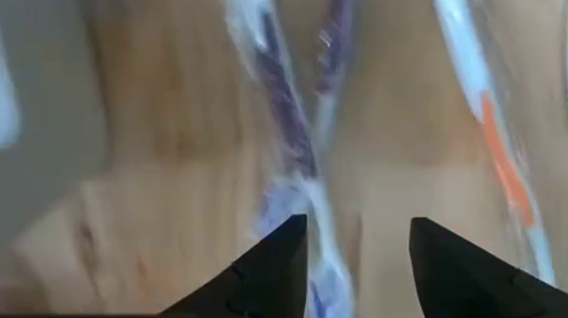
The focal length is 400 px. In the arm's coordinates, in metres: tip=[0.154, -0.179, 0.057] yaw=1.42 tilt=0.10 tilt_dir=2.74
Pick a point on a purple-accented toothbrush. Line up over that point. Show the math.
Purple-accented toothbrush: pixel (291, 155)
Where the gripper would land: (342, 179)
Error right in the image ≈ -0.022 m
Error up in the image ≈ 0.010 m
Image right, in the arm's axes = (cos(yaw), sin(yaw)) = (cos(1.42), sin(1.42)) = (0.150, 0.989)
Image up, in the arm's axes = (-sin(yaw), cos(yaw)) = (-0.989, 0.150)
Move = error right * image right + error up * image up = -0.022 * (0.150, 0.989) + 0.010 * (-0.989, 0.150) = (-0.013, -0.020) m
Target = tip + move = (0.154, -0.179) + (-0.013, -0.020) = (0.141, -0.199) m
Length of the move = sqrt((-0.013)^2 + (-0.020)^2) = 0.024 m
Lined up to begin with (within 0.02 m)? 0.024 >= 0.02, so no
